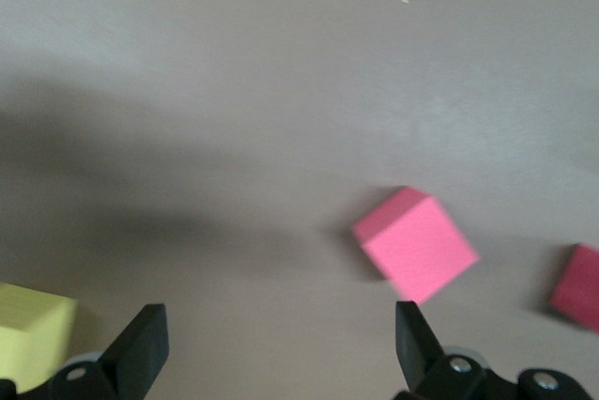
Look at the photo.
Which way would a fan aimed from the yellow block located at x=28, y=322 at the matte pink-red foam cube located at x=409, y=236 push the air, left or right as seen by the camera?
Right.

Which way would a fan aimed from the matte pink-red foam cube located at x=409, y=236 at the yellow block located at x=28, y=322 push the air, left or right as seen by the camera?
Left.

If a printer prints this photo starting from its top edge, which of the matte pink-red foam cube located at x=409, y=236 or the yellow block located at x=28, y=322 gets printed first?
The matte pink-red foam cube.

